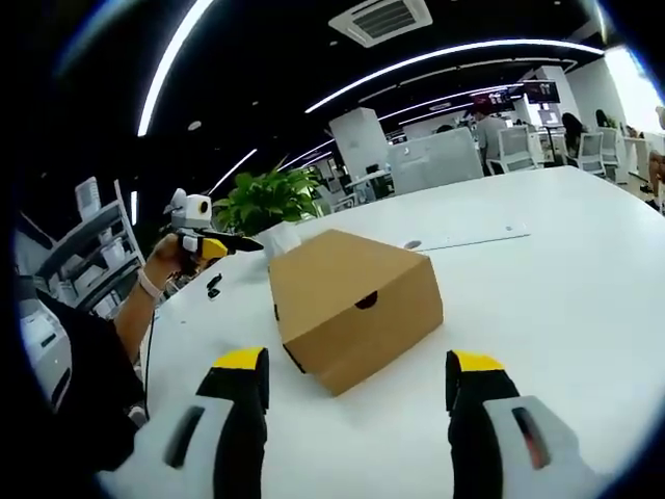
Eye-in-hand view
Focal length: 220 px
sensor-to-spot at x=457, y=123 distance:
14.3 feet
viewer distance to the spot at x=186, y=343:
1.4 feet
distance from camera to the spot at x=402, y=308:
0.7 feet
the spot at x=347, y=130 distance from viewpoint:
15.1 feet
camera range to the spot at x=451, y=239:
1.4 feet
